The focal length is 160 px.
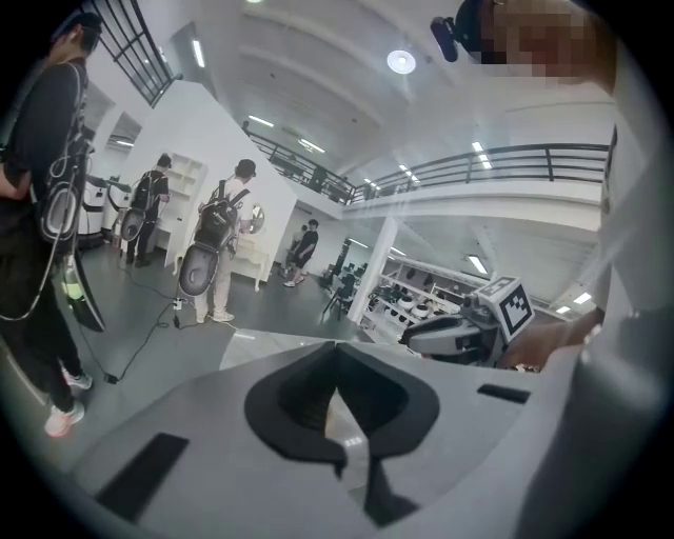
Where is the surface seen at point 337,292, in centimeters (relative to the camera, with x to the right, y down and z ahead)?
(2.8, 54.9, 325.3)

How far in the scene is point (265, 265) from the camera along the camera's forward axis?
10.774 feet

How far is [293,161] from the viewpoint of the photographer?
14.870ft

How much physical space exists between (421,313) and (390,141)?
5.78 meters

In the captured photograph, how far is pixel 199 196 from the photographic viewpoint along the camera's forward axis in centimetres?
230.5

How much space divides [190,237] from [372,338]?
13.445ft

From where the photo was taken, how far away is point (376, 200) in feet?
12.59

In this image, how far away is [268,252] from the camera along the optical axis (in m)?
3.22

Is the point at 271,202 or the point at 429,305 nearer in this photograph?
the point at 429,305

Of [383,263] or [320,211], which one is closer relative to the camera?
[383,263]

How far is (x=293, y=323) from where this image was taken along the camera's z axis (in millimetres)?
2416

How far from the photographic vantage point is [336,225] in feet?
19.22

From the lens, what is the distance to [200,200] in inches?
92.01

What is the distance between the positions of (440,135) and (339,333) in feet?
20.41

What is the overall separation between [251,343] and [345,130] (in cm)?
696.4

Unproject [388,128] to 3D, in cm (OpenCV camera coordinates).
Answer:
(174.4, -460.9, 422.2)

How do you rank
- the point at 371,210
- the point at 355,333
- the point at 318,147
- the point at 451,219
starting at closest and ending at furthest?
1. the point at 451,219
2. the point at 355,333
3. the point at 371,210
4. the point at 318,147

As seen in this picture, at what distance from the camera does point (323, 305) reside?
12.263 ft

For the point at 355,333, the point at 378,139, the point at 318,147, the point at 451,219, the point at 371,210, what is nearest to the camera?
the point at 451,219

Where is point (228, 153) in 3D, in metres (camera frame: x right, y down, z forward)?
(-2.089, -2.180, 2.332)

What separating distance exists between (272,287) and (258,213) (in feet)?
5.46

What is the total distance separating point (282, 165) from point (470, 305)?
18.243ft

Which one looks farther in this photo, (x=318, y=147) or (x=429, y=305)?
(x=318, y=147)
